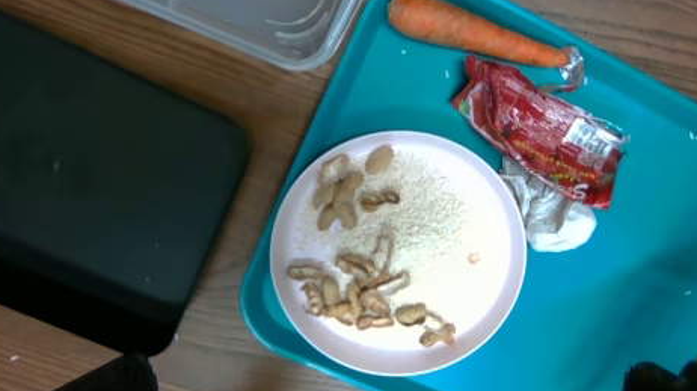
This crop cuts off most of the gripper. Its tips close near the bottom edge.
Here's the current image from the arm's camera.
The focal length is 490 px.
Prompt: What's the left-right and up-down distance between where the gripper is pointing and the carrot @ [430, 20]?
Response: right: 2.6 centimetres and up: 4.2 centimetres

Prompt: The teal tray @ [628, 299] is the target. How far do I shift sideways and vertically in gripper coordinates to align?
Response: right: 19.2 centimetres and down: 16.8 centimetres

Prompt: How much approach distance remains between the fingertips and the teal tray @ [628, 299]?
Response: 25.1 centimetres

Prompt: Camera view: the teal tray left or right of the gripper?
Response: right

